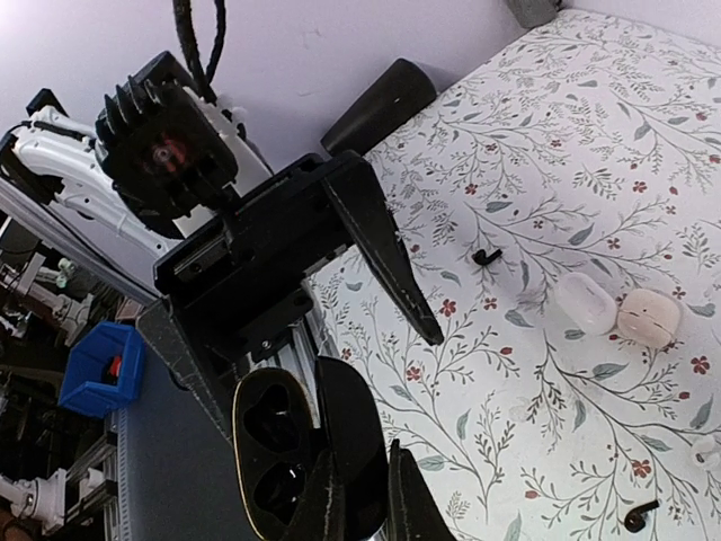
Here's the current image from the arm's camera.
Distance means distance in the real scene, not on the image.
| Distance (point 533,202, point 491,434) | 10.0 inches |
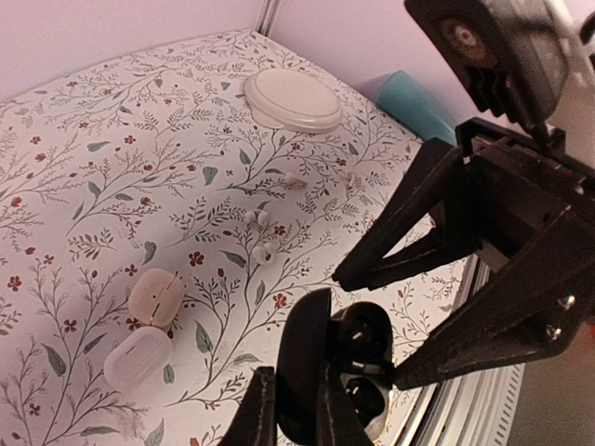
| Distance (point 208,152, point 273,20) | 22.1 inches |
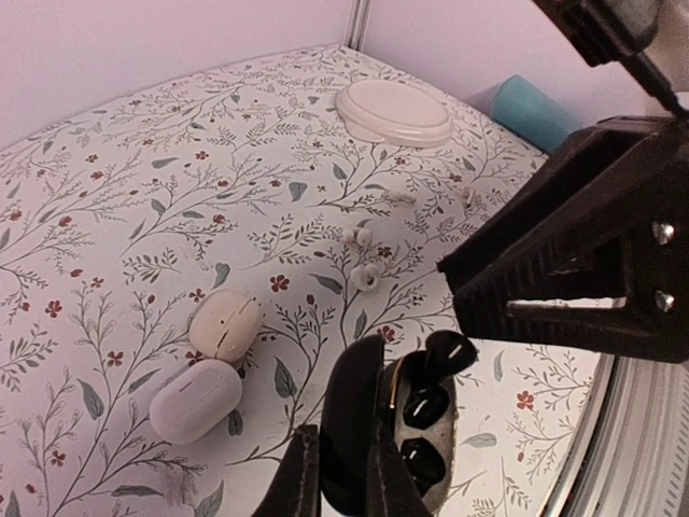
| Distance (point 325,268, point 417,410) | 8.7 inches |
